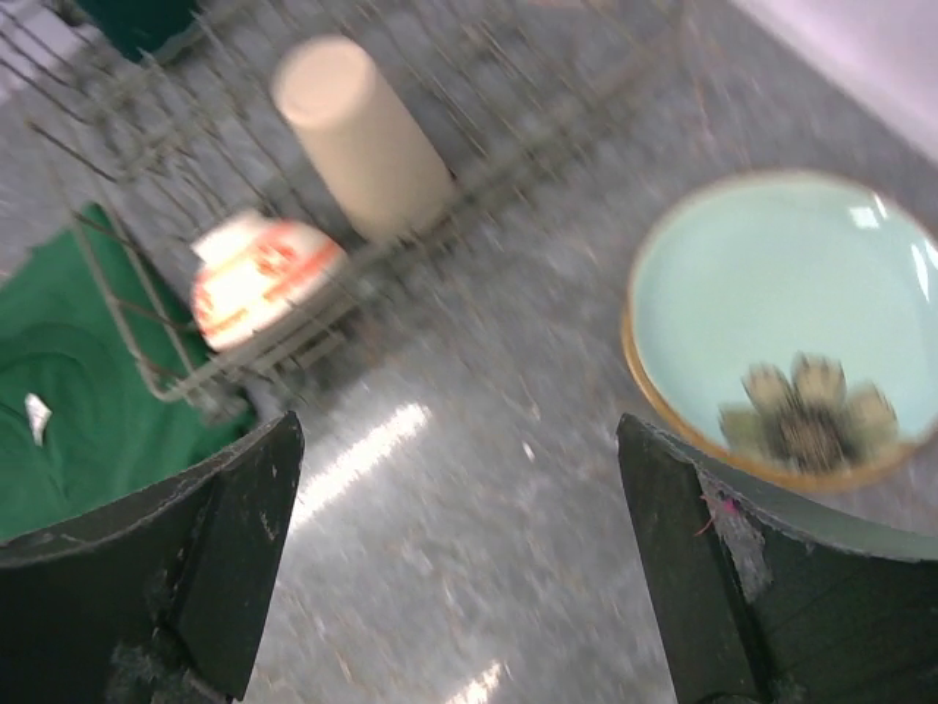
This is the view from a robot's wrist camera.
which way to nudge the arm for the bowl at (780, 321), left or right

Right

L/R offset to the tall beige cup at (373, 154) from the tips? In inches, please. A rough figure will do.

Left by 2 inches

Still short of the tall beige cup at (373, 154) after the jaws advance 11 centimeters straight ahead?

Yes

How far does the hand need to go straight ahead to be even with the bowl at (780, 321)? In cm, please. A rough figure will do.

Approx. 17 centimeters

